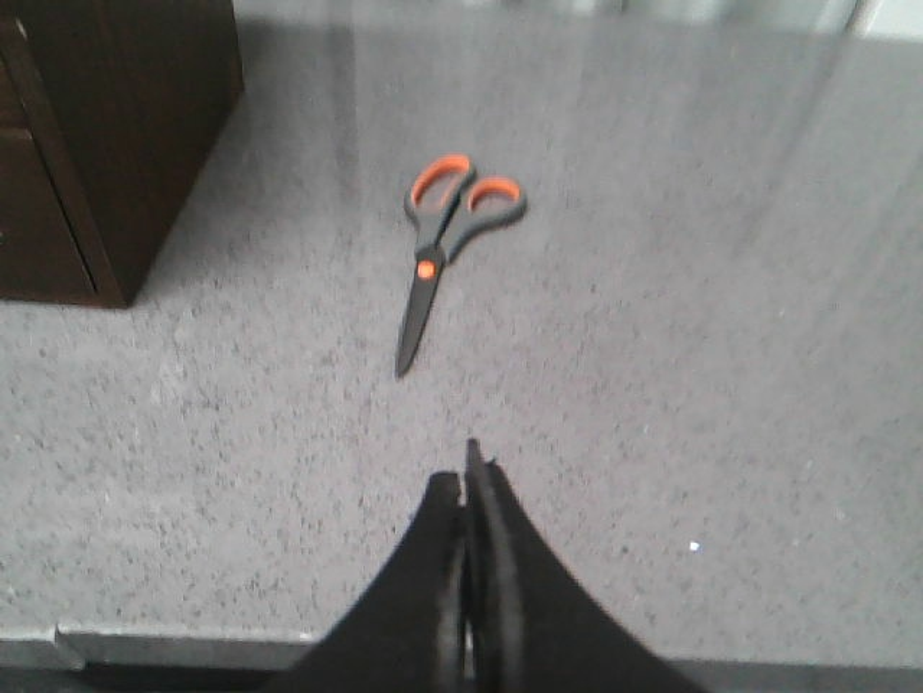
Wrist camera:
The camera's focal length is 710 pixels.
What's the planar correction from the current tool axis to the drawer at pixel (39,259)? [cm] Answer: left: 21.4 cm / down: 2.2 cm
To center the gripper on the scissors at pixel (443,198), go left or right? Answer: left
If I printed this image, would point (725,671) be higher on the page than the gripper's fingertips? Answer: no
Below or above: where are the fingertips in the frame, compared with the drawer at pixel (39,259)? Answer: below
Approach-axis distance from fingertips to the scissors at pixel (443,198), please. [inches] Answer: roughly 14.5 in
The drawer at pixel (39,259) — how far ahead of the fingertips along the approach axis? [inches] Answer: roughly 9.8 in
